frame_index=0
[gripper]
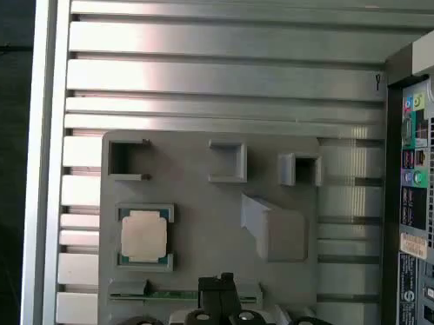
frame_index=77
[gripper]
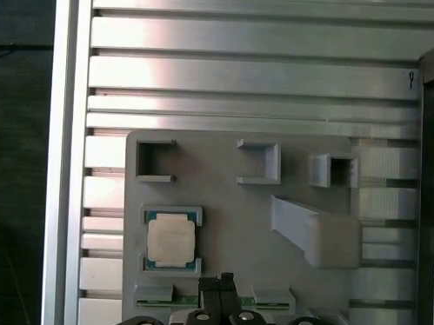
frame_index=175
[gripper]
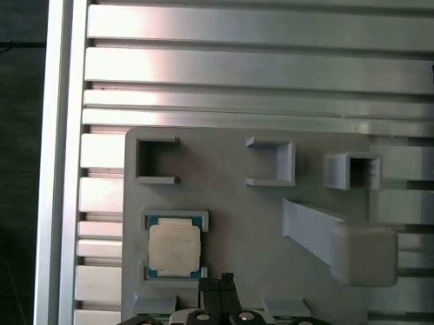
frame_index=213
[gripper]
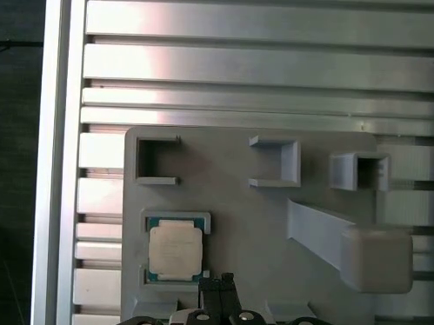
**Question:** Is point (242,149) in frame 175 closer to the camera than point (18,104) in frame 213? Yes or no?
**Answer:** yes

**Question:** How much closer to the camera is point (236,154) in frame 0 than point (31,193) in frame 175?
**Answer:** 795 mm

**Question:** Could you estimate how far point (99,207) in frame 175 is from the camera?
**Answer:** 308 mm

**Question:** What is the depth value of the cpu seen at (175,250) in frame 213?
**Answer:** 280 mm

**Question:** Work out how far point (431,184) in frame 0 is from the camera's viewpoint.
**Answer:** 305 mm

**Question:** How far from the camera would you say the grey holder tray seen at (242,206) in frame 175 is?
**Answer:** 308 mm

